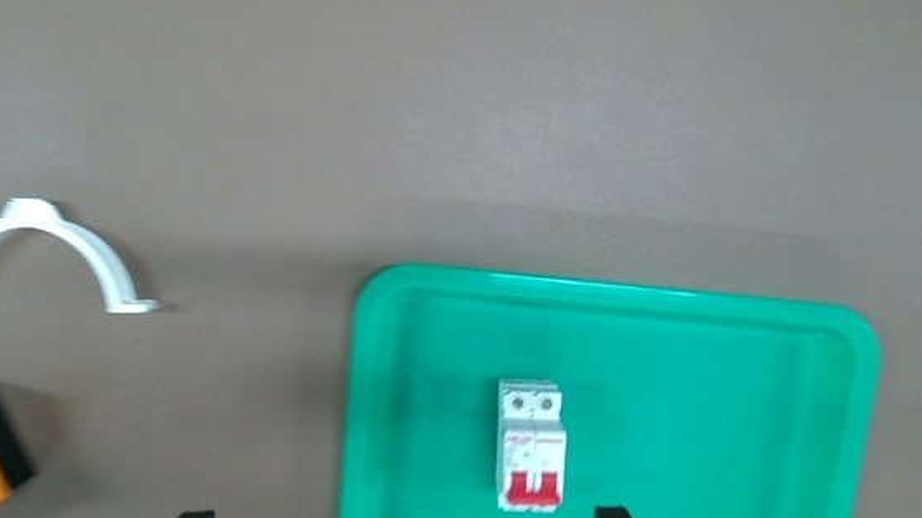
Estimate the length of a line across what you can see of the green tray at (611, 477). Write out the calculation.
Real size ≈ 33.8 cm
Endpoints: (343, 452), (853, 501)
Apparent size = √((853 - 343)² + (501 - 452)²) = 512 px
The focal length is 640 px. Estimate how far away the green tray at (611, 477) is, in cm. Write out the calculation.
Distance = focal length · real size / apparent size = 640 · 33.8 / 512 = 42.2 cm
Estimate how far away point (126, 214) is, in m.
0.426
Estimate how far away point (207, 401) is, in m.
0.443
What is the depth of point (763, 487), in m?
0.442
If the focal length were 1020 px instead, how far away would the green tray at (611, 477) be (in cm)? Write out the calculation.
Distance = focal length · real size / apparent size = 1020 · 33.8 / 512 = 67.3 cm
